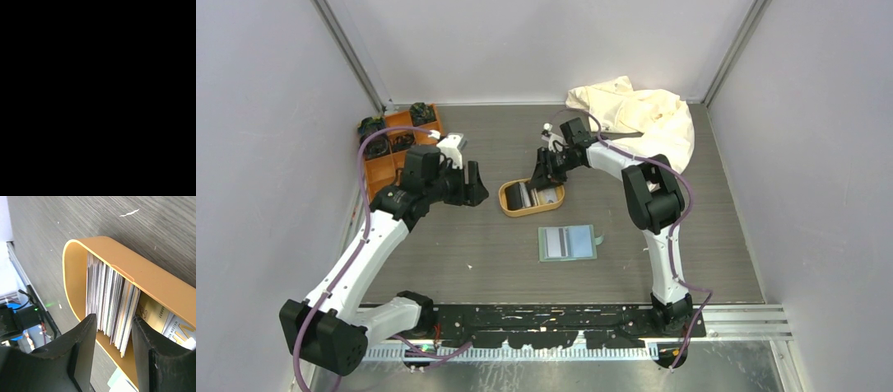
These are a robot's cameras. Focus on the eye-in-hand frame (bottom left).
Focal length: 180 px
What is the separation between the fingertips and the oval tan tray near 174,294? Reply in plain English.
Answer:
The straight-line distance between the gripper tips and the oval tan tray near 174,294 is 5.7 centimetres.
